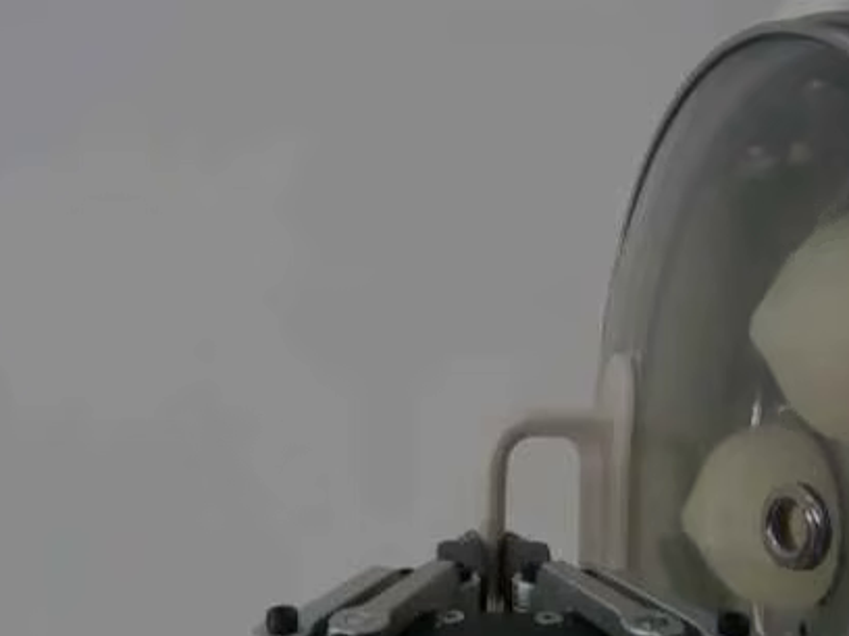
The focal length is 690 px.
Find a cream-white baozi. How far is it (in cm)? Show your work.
Pixel: (768, 458)
Endpoints: (761, 427), (761, 603)
Apparent size = 603 - 427 = 176 px
Real size ≈ 7.3 cm
Depth = focal length × real size / apparent size = 690 × 7.3 / 176 = 28.6 cm
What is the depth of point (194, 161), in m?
0.517
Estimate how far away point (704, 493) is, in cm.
28.8
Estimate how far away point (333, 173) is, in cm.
51.0
